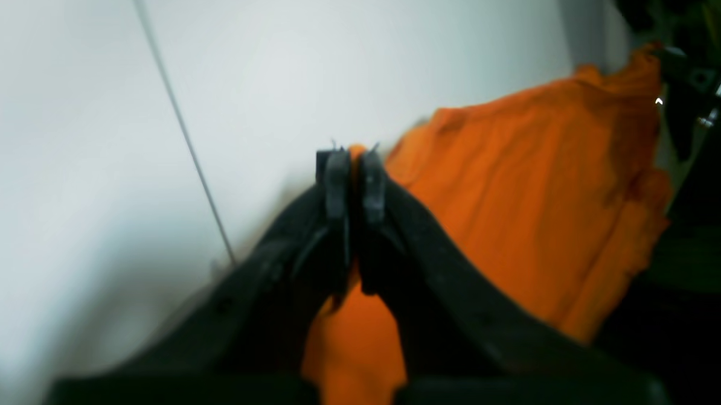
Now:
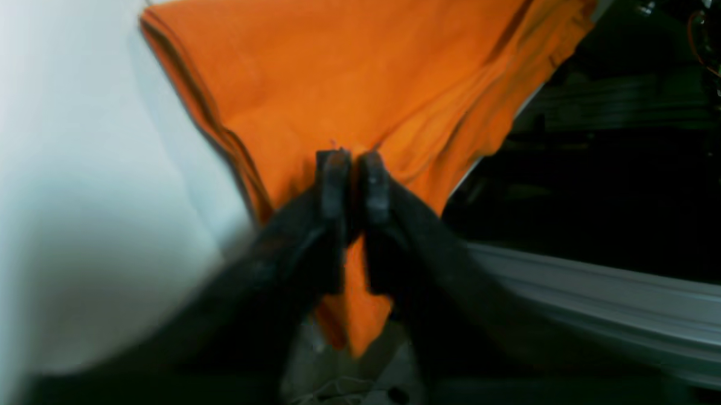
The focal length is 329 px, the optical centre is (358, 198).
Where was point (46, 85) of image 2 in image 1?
out of view
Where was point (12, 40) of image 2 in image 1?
out of view
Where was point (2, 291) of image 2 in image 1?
out of view
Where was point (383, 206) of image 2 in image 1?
on the gripper
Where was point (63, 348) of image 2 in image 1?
out of view
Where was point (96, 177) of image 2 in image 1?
out of view
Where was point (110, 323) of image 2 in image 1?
out of view
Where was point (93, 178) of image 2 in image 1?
out of view
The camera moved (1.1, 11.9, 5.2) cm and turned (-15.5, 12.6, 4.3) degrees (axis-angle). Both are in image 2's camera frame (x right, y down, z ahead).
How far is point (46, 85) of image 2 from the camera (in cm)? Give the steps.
Same point in image 1: out of view, so can't triangulate
Estimated depth ≈ 10.3 cm
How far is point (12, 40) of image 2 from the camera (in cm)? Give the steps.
Same point in image 1: out of view, so can't triangulate
Estimated depth ≈ 9.8 cm
